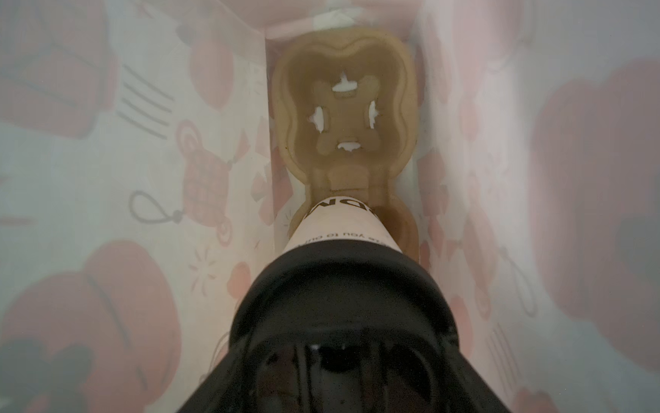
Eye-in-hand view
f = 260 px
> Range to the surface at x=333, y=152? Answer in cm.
17.5 cm.
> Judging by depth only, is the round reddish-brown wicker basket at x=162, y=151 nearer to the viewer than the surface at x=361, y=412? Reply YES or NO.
Round reddish-brown wicker basket not visible.
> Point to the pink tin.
Not in view.
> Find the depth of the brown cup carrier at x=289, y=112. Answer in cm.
16.5 cm.
